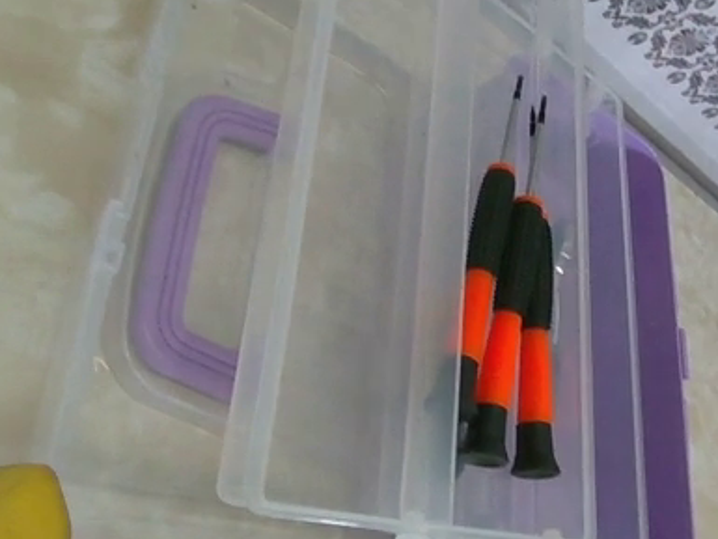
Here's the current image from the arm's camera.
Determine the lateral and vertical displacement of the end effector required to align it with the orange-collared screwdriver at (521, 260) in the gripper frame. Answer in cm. right by 3.0 cm, down by 4.2 cm
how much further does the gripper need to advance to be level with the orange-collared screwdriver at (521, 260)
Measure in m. about 0.152 m
